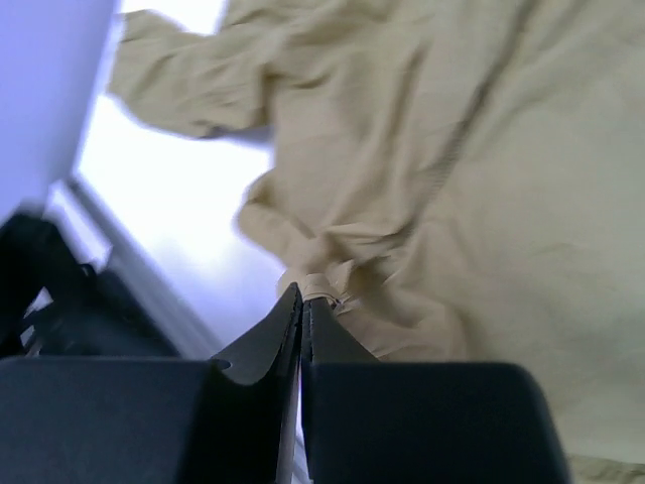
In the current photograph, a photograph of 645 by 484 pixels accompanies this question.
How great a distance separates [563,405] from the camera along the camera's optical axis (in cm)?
23.0

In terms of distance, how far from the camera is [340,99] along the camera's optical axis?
295 millimetres

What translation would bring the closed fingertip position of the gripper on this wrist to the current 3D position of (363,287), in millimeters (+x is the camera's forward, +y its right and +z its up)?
(144, 36, -13)

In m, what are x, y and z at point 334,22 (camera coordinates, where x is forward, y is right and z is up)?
(0.294, 0.008, 0.169)

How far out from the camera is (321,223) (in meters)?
0.314

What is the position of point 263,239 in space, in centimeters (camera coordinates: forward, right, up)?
(34.5, -5.2, 0.7)

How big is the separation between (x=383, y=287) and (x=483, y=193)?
0.309 feet

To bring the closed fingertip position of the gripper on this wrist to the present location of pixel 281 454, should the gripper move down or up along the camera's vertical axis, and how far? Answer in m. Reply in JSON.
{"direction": "down", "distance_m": 0.020}

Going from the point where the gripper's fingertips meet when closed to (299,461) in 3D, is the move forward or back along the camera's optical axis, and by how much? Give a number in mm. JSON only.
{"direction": "back", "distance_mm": 80}

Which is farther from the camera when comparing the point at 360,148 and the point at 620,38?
the point at 360,148

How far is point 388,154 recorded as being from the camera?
0.273 meters

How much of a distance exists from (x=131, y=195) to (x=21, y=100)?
0.210 metres

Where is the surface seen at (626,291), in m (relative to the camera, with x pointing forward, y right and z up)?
(0.202, 0.157, -0.023)

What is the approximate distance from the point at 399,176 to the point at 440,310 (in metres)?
0.094

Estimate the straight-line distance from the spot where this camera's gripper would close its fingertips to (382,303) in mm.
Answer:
145

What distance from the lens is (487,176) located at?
25.1 centimetres

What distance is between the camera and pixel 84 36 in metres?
0.544

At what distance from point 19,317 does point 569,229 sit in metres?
0.310

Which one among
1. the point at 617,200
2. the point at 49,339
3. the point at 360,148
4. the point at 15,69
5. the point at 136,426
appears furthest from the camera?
the point at 15,69

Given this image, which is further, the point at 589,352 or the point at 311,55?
the point at 311,55

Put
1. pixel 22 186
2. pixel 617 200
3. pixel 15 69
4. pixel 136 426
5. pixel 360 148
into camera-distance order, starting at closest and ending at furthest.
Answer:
pixel 136 426
pixel 617 200
pixel 360 148
pixel 15 69
pixel 22 186

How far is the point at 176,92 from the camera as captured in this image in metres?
0.439

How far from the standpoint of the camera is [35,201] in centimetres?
62.8

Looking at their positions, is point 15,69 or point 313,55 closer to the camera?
point 313,55

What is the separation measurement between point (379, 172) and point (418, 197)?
0.105ft

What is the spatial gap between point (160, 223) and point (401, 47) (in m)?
0.344

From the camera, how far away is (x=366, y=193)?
289 millimetres
